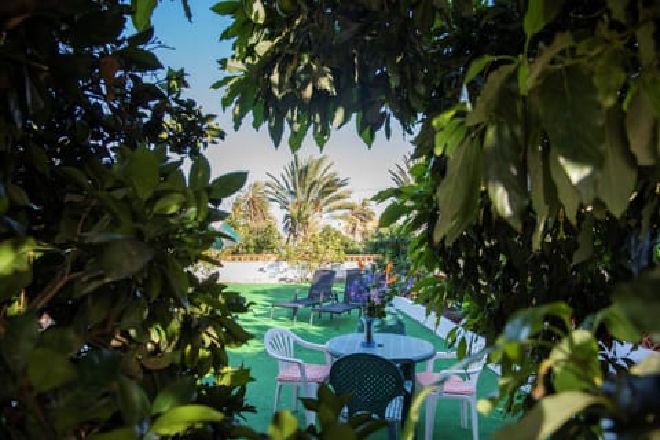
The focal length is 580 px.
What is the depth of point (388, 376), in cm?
384.2
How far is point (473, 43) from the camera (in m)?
2.25
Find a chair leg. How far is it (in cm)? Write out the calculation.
Location: (311, 393)
Endpoints: (308, 425), (312, 382)
Size in the image = √((312 - 308)² + (425 - 382)²) = 43 px
Real size ≈ 32.5 cm
Depth = focal length · real size / size in the image = 580 · 32.5 / 43 = 438.4 cm
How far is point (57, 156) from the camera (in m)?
1.90
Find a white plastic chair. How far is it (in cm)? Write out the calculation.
Location: (296, 367)
Endpoints: (278, 327), (314, 421)
Size in the image = √((314 - 278)² + (421 - 327)²) = 101 px
Real size ≈ 79.6 cm
Depth = focal length · real size / size in the image = 580 · 79.6 / 101 = 457.1 cm
